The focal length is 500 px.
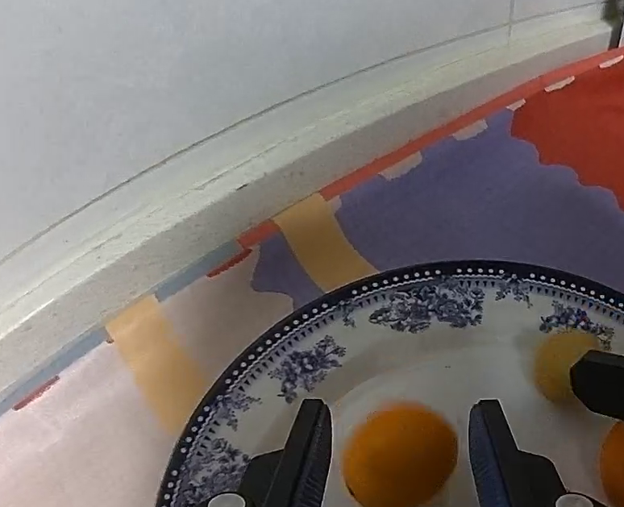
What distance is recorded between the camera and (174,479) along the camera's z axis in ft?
0.48

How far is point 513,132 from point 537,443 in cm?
18.3

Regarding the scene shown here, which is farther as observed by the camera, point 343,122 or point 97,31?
point 343,122

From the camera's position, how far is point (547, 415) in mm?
150

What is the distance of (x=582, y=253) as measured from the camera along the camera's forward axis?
206mm

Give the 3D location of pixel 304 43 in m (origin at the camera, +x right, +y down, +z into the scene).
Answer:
(-0.006, -0.090, 0.199)

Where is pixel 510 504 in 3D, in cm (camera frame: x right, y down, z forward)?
(3.1, 4.1, 6.8)

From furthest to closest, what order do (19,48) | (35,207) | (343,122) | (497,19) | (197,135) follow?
(497,19)
(343,122)
(197,135)
(35,207)
(19,48)

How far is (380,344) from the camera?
17.8cm

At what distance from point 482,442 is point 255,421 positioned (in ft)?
0.30

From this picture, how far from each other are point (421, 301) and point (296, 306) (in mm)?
53

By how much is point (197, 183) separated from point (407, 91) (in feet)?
0.38

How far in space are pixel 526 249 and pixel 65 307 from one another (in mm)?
200

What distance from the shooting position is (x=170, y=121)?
18.4 centimetres

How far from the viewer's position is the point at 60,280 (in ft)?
0.58

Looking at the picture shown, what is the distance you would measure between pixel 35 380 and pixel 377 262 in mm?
158

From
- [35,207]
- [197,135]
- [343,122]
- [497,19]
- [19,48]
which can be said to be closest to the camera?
[19,48]

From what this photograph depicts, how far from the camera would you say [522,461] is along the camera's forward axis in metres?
0.08

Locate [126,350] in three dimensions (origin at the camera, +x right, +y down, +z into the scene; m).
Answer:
(-0.076, 0.038, 0.190)

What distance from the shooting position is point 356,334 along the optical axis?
18.1 centimetres

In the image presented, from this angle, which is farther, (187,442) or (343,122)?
(343,122)

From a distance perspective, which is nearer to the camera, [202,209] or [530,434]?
[530,434]

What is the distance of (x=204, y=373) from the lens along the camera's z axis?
0.19m
